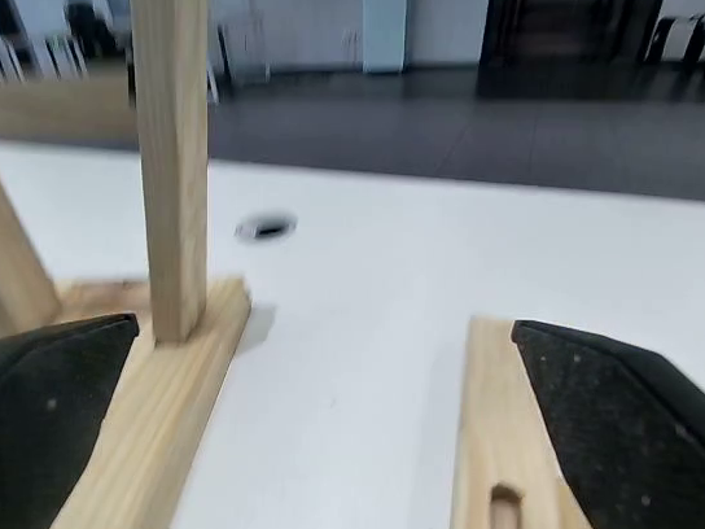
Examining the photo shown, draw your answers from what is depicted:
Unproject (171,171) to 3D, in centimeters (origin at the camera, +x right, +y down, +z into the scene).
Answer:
(-7.9, -4.0, 17.3)

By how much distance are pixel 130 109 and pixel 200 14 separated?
49mm

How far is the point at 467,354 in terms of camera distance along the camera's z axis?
21.7cm

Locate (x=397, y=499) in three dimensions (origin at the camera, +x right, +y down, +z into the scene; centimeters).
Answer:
(1.8, 9.5, 15.3)

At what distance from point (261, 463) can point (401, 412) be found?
0.229 ft

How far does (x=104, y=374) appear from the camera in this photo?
81mm

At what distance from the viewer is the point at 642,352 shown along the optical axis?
6.9 cm

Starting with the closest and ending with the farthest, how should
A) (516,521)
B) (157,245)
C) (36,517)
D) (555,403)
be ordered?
(36,517) < (555,403) < (516,521) < (157,245)

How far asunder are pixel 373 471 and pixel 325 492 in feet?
0.07

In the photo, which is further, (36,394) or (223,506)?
(223,506)

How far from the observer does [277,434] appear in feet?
0.59

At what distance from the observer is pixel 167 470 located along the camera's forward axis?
15.6cm

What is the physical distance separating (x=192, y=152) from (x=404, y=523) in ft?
0.60

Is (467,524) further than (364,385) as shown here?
No

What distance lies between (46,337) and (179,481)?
12.6 centimetres

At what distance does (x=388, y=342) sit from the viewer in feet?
0.75

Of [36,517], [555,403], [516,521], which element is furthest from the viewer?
[516,521]

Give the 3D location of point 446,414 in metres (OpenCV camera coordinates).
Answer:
(0.045, 0.072, 0.185)

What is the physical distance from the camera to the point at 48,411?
0.06m

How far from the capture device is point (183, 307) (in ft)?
0.67

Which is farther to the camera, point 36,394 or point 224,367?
point 224,367

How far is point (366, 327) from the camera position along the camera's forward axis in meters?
0.24

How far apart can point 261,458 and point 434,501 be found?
3.05 inches
